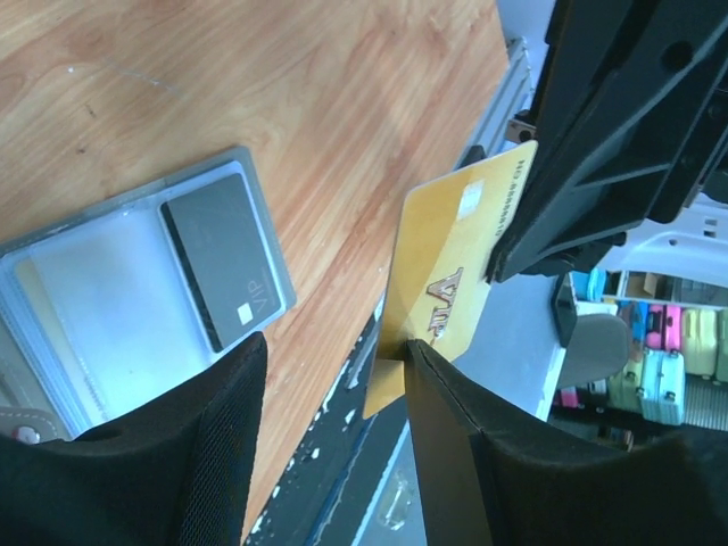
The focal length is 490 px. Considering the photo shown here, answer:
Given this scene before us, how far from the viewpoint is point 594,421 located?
13.176 feet

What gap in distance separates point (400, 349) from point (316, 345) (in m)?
0.21

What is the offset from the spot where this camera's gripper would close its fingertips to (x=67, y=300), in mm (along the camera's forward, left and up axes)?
(45, 113, 9)

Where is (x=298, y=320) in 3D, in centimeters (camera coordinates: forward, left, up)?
(33.1, 4.5, -3.2)

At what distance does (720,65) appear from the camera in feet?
0.52

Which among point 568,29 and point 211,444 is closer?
point 211,444

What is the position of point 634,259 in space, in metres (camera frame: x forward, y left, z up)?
(0.399, -0.214, 0.010)

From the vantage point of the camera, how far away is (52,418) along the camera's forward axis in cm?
19.5

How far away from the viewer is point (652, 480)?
0.122 feet

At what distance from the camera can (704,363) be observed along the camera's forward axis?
4028 millimetres

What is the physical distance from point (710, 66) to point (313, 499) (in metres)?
0.34

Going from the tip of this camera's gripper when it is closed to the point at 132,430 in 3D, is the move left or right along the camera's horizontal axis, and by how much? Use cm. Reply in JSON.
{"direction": "left", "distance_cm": 2.7}

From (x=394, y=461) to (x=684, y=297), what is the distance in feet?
14.77

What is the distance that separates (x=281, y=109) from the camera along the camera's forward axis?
30.3cm

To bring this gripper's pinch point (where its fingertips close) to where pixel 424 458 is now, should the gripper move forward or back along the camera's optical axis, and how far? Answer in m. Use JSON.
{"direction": "back", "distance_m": 0.038}

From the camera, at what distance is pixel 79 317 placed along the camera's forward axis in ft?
0.65

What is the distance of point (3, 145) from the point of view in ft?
0.60

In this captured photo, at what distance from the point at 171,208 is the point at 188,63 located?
0.08m

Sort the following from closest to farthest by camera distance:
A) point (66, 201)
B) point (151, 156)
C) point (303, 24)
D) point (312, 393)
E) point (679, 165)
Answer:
point (679, 165) → point (66, 201) → point (151, 156) → point (303, 24) → point (312, 393)

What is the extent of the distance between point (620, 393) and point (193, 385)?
4.55 metres

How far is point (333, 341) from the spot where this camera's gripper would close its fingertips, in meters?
0.22

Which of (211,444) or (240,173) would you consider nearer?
(211,444)

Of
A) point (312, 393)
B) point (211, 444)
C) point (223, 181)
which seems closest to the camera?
point (211, 444)

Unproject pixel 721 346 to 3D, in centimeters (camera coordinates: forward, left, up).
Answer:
(394.0, -279.1, -57.5)

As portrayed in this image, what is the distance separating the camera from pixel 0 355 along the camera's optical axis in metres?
0.18

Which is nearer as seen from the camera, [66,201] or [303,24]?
[66,201]

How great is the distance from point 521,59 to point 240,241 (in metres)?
0.53
